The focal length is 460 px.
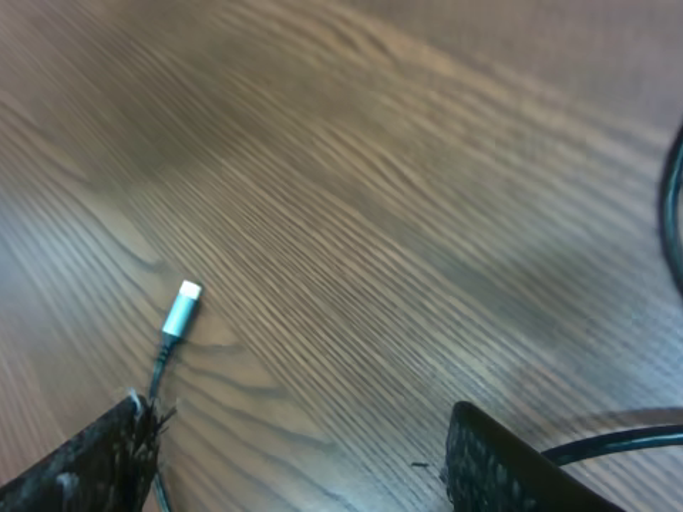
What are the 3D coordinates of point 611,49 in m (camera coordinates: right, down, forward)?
(0.098, -0.075, 0.173)

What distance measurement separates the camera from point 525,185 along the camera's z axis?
0.582ft

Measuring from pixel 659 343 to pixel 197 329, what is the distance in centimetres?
19.0

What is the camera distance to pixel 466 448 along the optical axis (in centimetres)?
8.7

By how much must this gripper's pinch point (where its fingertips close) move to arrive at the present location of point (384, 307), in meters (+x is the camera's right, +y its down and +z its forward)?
(0.024, -0.013, 0.097)

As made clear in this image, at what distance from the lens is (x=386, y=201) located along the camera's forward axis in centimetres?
19.9

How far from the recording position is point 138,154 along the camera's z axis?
0.887 feet

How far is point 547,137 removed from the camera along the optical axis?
0.177 m

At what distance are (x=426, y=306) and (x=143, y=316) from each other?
0.156 metres

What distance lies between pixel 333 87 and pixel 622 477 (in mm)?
190

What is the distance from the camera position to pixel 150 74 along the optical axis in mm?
278

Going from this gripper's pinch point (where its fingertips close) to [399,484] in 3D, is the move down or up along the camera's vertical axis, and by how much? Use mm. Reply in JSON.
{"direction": "down", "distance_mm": 53}

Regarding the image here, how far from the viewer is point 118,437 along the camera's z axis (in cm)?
7.1

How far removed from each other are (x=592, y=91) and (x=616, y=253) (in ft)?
0.198

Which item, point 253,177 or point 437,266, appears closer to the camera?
point 437,266

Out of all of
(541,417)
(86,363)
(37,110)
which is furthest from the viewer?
(37,110)

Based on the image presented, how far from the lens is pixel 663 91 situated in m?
0.164

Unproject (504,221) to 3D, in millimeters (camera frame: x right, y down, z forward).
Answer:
(61, -13, 178)

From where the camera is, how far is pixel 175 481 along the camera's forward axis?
0.220 metres

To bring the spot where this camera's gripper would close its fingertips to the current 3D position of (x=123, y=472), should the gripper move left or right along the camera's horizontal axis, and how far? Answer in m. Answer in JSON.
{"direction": "left", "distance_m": 0.029}

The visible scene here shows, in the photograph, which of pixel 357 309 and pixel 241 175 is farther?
pixel 241 175

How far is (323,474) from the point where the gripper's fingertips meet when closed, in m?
0.111

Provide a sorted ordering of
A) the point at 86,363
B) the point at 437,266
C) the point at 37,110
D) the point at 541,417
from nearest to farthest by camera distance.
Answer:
1. the point at 541,417
2. the point at 437,266
3. the point at 86,363
4. the point at 37,110

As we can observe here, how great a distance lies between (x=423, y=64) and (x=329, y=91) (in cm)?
4.5

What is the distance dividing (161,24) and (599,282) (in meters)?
0.281

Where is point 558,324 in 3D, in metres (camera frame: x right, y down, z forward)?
(0.075, 0.024, 0.165)

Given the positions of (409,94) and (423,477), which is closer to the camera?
(423,477)
